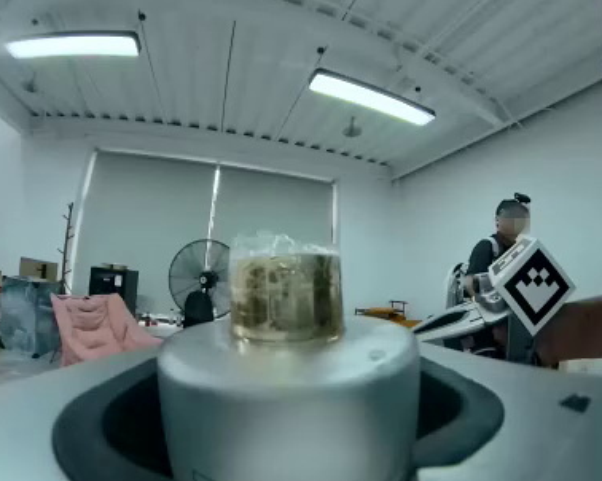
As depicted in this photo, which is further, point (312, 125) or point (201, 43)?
point (312, 125)

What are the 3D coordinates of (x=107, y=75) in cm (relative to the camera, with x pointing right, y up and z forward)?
(-196.6, 166.6, 169.9)

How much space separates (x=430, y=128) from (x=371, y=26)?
1.697 meters

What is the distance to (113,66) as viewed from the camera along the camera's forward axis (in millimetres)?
1595

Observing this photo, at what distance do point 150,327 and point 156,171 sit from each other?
6.787ft

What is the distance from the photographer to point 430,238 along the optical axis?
10.634 feet

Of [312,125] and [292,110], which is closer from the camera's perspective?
[292,110]

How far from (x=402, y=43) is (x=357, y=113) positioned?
3.390 ft

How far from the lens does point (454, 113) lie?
2306 mm

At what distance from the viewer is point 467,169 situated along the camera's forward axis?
2.735m

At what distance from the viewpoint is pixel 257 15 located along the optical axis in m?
1.154

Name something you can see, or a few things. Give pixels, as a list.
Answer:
- container [285,454]

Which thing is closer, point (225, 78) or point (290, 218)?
point (225, 78)

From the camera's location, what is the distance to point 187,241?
117.24 inches

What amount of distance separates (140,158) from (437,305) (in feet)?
14.934

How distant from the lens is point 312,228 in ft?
11.765

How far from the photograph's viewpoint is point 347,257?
353.2 centimetres

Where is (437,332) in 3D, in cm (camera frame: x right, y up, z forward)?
(15.3, -10.4, 24.6)
